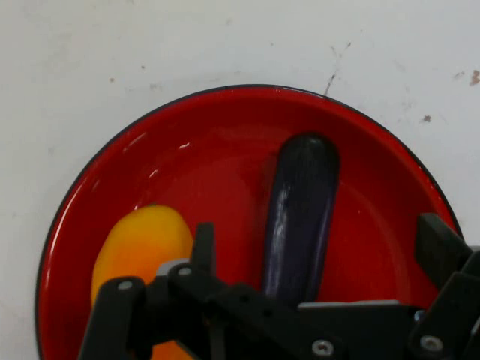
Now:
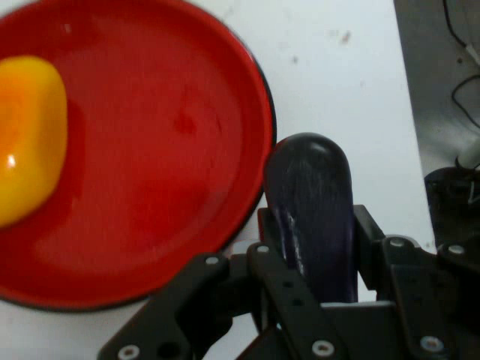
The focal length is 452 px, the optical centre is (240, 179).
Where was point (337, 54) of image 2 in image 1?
[473, 99]
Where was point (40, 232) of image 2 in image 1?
out of view
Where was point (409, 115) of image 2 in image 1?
out of view
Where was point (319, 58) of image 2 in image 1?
[454, 109]
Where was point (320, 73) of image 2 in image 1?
[462, 128]
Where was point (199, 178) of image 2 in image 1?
hidden
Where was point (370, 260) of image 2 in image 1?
on the gripper
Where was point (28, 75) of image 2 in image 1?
[156, 231]
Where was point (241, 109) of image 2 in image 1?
[393, 198]
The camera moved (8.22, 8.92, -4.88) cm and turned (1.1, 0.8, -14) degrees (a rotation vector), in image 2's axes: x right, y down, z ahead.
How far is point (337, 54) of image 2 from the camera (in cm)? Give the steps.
In image 1: (473, 99)
Lens distortion: small
With the camera's turn undone = (473, 99) rotated by (-1.1, -0.8, 14) degrees = (476, 166)
Disparity in x = 476 - 337 = 139 px
Pixels from centre = 476 - 240 = 236 px
Depth = (focal length * move right - pixels from centre * move ahead) / disparity = (452 * 8.22 - 236 * (-4.88)) / 139 = (3715.44 - (-1151.68)) / 139 = 4867.12 / 139 = 35.0 cm
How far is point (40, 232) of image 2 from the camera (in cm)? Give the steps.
In image 1: out of view, so can't triangulate
Estimated depth: about 30.1 cm
